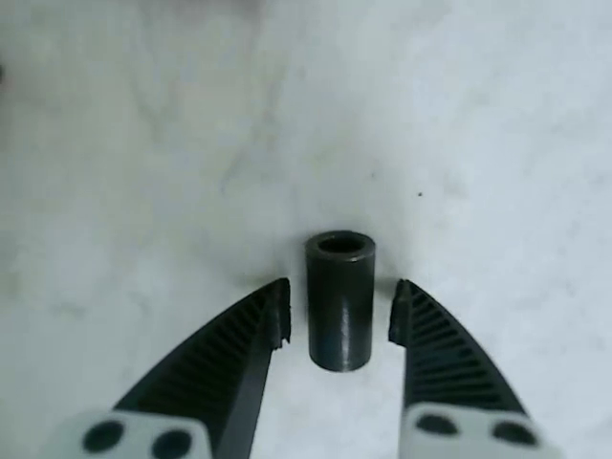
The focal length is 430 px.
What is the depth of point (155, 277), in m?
0.12
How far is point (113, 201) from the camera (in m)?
0.12
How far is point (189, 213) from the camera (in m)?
0.12
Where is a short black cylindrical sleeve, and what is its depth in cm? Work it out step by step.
Location: (340, 278)
Endpoints: (340, 230), (340, 371)
Apparent span = 371 - 230 = 141 px
Real span ≈ 3.8 cm
Depth = focal length · real span / apparent span = 430 · 3.8 / 141 = 11.6 cm
